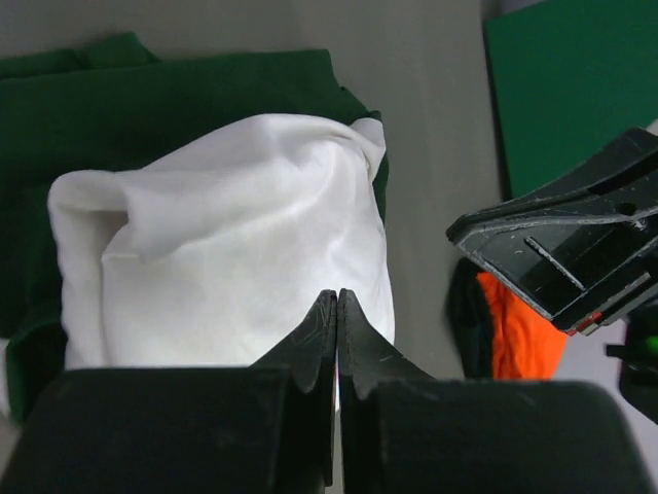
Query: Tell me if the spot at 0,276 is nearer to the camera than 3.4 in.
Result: no
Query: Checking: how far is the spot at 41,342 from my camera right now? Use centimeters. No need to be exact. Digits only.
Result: 17
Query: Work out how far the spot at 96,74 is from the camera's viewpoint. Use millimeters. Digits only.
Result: 188
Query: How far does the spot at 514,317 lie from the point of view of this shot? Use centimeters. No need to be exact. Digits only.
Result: 48
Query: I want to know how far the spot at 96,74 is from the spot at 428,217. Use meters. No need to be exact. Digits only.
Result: 0.34
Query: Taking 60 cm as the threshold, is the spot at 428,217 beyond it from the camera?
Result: no
